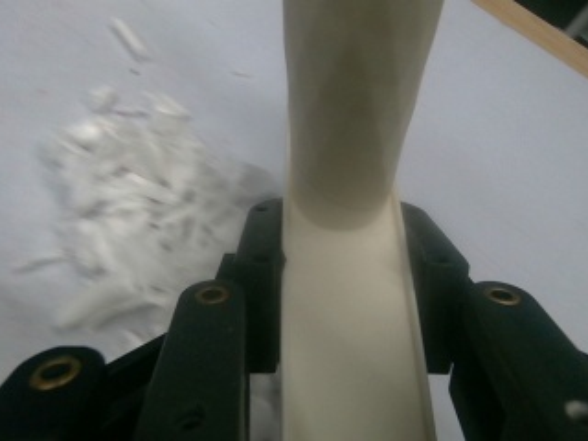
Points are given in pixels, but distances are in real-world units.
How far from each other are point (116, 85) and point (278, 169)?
91 millimetres

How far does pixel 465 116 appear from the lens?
248mm

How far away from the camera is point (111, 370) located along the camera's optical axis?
0.066 m

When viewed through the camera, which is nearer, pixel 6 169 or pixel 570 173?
pixel 6 169

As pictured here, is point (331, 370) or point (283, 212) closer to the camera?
point (331, 370)

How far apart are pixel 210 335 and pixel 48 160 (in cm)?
14.4

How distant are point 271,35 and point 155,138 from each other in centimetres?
10.9

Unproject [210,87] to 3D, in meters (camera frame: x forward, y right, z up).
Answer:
(0.212, -0.044, 0.071)

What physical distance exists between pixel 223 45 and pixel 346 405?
0.215 m

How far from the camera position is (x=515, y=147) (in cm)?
24.3

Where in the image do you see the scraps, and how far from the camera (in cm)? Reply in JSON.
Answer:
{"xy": [127, 212], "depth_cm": 16.4}

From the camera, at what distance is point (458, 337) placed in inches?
3.05

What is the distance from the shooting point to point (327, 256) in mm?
90

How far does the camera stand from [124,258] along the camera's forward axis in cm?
15.4

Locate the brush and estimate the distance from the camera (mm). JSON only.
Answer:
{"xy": [353, 184], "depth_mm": 91}

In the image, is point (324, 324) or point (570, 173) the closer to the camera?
point (324, 324)

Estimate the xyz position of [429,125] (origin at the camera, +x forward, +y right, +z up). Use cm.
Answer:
(23.5, 8.0, 5.6)

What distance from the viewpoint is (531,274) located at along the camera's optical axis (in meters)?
0.196

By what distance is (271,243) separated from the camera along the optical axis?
0.292ft
